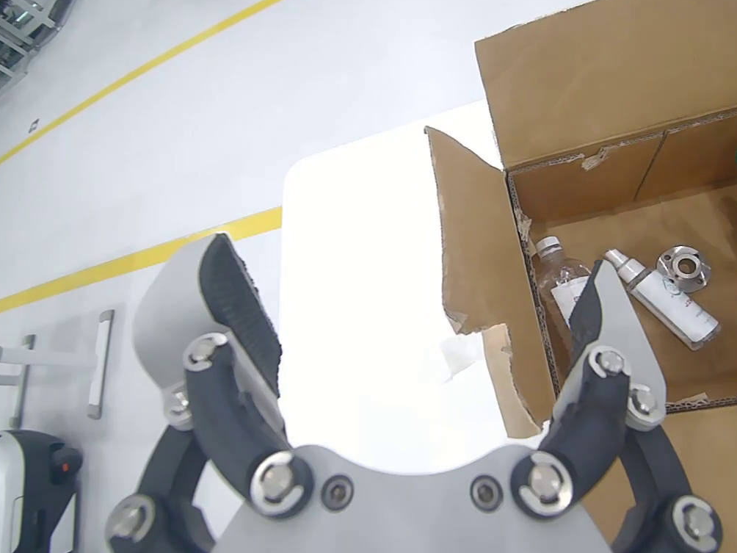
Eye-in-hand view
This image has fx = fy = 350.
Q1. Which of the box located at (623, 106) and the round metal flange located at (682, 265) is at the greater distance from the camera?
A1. That would be the round metal flange.

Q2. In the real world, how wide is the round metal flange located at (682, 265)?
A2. 0.057m or so.

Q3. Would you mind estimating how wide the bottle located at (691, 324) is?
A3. 0.040m, roughly.

